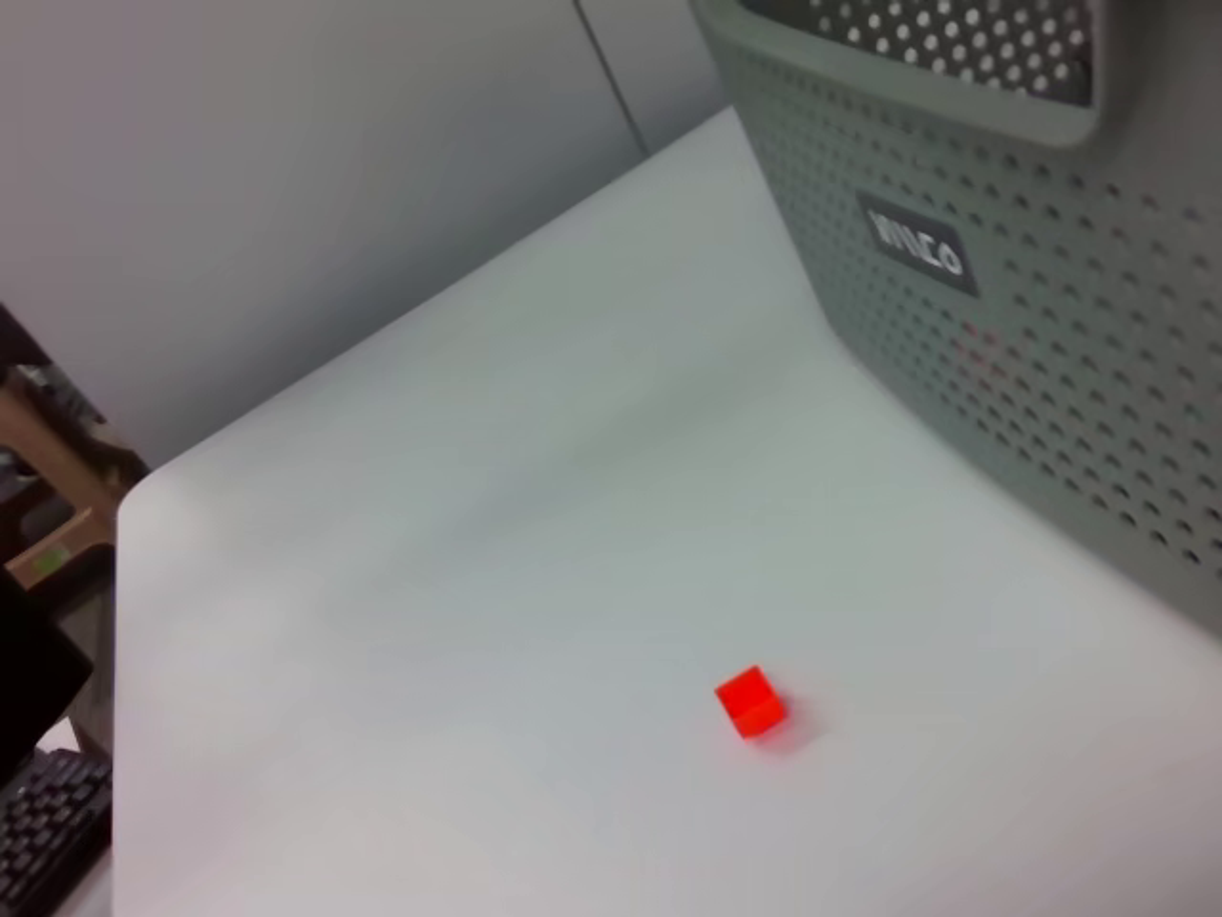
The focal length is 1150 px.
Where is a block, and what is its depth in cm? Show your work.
Position in the image: (749, 702)
Edges: (737, 676), (770, 732)
Apparent span = √((770 − 737)² + (732 − 676)²) = 65 px
Real span ≈ 1.9 cm
Distance from the camera = focal length × real span ÷ apparent span = 1150 × 1.9 ÷ 65 = 33.6 cm
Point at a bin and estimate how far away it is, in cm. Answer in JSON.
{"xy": [1032, 287], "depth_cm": 27.0}
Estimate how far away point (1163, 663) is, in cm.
30.3
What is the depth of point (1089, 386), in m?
0.272
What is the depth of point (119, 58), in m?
0.642
